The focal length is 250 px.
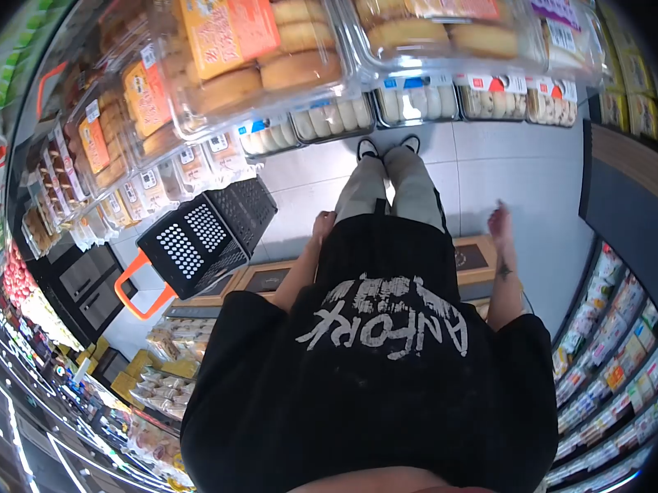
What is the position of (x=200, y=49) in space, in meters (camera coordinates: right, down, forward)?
(-0.094, -0.153, 0.130)

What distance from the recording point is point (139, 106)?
212mm

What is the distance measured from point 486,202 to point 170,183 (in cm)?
135.1

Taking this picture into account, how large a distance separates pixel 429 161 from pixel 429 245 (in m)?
0.773

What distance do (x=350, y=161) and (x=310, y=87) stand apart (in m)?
1.106

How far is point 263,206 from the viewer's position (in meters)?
1.256

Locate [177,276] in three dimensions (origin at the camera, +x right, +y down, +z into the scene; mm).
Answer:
(-720, 136, 1041)

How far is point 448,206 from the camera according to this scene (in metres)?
1.203

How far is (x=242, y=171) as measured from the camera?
2.029 ft

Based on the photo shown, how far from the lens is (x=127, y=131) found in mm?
236

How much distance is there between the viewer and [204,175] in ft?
1.995

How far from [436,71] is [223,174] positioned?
556 millimetres

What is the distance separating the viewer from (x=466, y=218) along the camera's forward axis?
1.210 meters

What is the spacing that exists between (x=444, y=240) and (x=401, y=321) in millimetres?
320

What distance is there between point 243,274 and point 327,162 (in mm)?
799

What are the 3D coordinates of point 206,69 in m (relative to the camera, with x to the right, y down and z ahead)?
(-0.090, -0.137, 0.140)

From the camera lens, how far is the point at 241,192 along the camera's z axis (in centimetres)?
110.2

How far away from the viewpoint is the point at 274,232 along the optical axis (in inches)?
56.58
